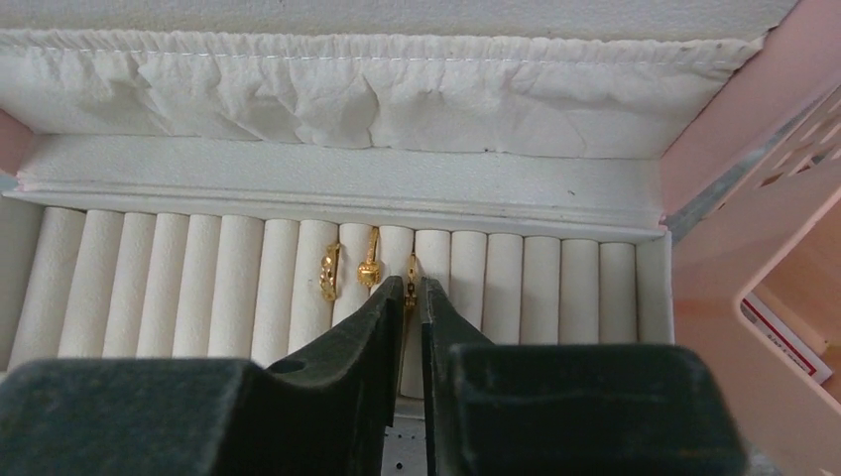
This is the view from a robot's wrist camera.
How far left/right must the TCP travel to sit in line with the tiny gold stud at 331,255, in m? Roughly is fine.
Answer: That's 0.03 m left.
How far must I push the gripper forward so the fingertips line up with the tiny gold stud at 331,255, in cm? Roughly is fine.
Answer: Approximately 1 cm.
